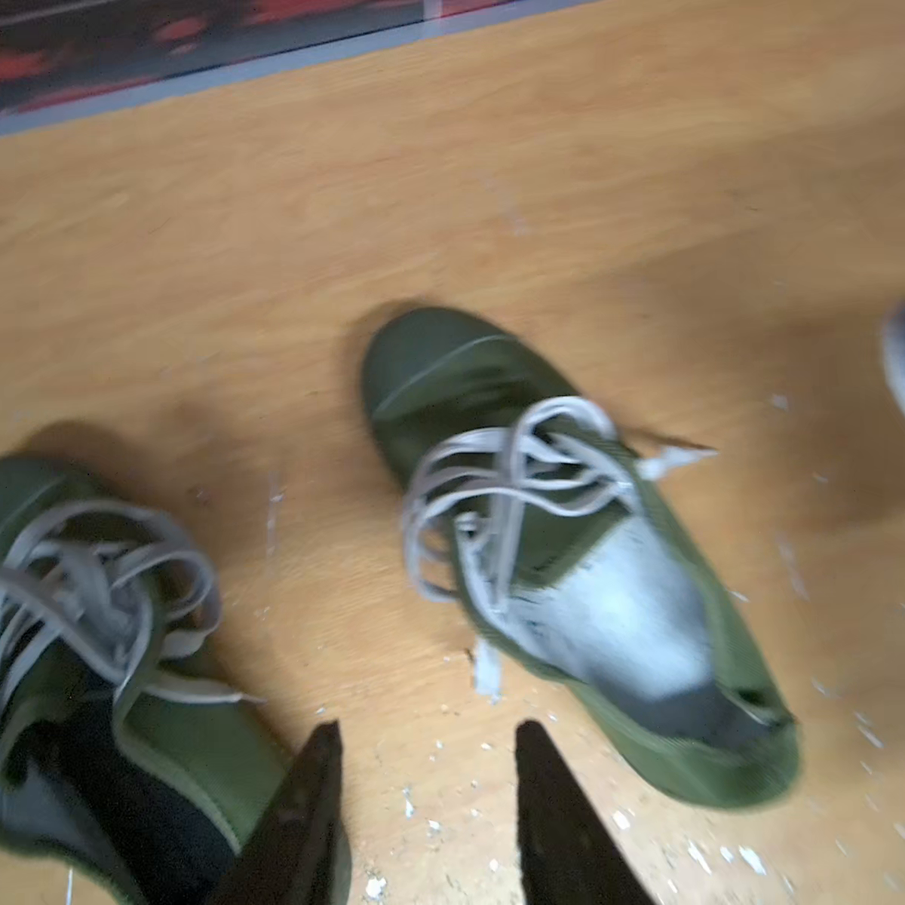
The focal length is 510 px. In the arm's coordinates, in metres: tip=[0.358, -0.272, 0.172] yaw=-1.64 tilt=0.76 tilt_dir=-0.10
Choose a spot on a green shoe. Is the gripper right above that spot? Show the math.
Green shoe: at (590, 589)
Going straight down, the gripper lands at: (403, 665)
Offset right in the image ≈ 0.091 m
Offset up in the image ≈ 0.034 m
Image right, in the arm's axes = (cos(yaw), sin(yaw)) = (cos(-1.64), sin(-1.64)) = (-0.069, -0.998)
Image up, in the arm's axes = (-sin(yaw), cos(yaw)) = (0.998, -0.069)
Move = offset right × image right + offset up × image up = 0.091 × (-0.069, -0.998) + 0.034 × (0.998, -0.069) = (0.028, -0.093) m
New position = tip + move = (0.358, -0.272) + (0.028, -0.093) = (0.386, -0.365) m
Distance to move = √(0.028² + (-0.093)²) = 0.097 m
Lined up (within 0.02 m)? 0.097 ≥ 0.02, so no
